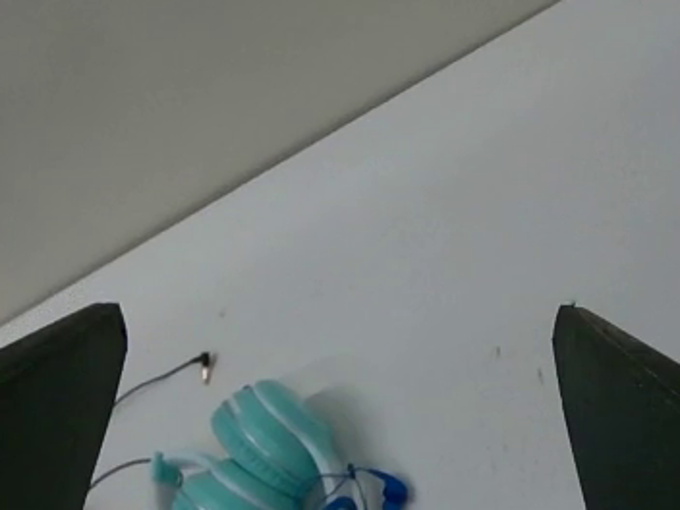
<question>Is point x=82, y=205 farther from the camera than point x=474, y=257, or is it the other way around?
1) point x=474, y=257
2) point x=82, y=205</question>
<answer>2) point x=82, y=205</answer>
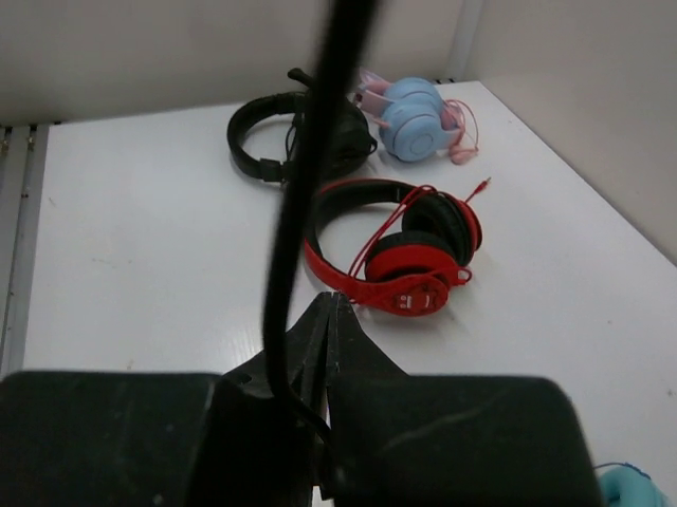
<question>Is point x=626, y=386 farther from the camera than point x=605, y=240, or is it the other way around?
1) point x=605, y=240
2) point x=626, y=386</question>
<answer>1) point x=605, y=240</answer>
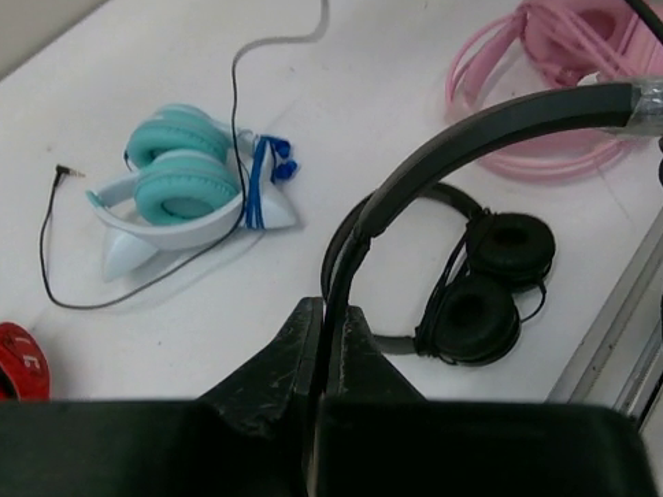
<question>Is point x=592, y=18 farther from the camera than point x=528, y=106, or is it the other way around?
1) point x=592, y=18
2) point x=528, y=106</question>
<answer>1) point x=592, y=18</answer>
